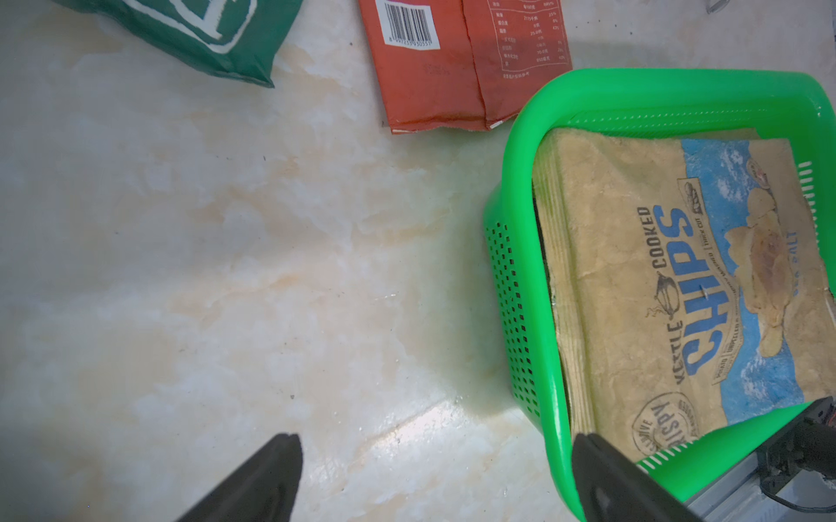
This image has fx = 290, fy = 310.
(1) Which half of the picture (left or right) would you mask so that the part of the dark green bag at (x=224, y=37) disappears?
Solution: left
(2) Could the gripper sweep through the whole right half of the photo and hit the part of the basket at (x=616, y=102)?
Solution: yes
